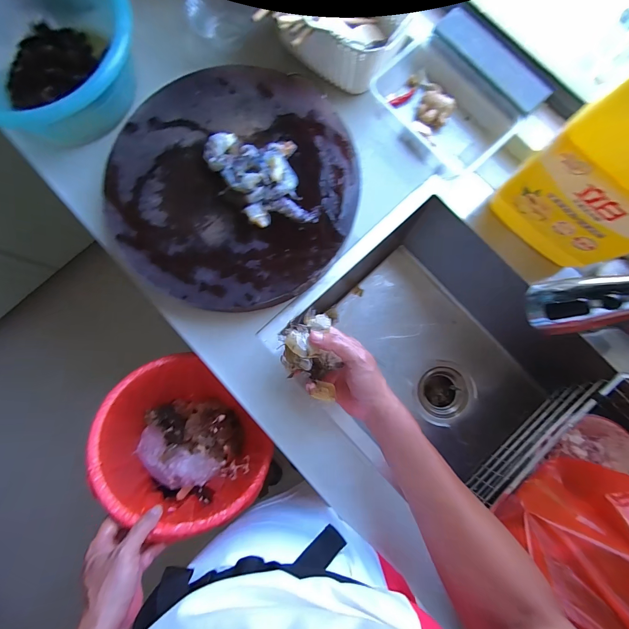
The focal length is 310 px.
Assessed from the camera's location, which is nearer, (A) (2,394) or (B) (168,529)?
(B) (168,529)

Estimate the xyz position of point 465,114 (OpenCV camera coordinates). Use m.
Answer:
(0.258, -0.342, 0.536)

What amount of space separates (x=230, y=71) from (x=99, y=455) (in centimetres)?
61.2

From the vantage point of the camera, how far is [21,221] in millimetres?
1162

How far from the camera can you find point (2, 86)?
518mm

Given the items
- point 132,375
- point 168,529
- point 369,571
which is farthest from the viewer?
point 132,375

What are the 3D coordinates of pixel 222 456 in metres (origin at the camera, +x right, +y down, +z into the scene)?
(-0.182, 0.281, 0.621)

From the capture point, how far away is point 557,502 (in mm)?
440

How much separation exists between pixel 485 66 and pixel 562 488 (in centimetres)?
65.1

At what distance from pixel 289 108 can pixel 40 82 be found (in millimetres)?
409

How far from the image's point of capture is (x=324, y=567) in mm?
347

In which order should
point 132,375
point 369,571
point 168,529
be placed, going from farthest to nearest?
point 132,375 → point 168,529 → point 369,571

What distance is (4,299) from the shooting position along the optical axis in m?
1.46

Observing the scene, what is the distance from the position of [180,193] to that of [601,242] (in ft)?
1.92

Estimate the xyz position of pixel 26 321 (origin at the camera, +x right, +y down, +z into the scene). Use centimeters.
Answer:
(-135.6, 3.2, 147.3)

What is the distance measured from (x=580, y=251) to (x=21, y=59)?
91.4cm

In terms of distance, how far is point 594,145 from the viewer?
0.34 m

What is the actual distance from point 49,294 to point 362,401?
1.73m

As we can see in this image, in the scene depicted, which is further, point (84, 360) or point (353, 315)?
point (84, 360)

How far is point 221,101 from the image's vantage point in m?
0.48

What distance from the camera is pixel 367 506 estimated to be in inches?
18.76

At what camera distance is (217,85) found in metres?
0.49

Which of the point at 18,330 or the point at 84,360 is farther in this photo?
the point at 84,360
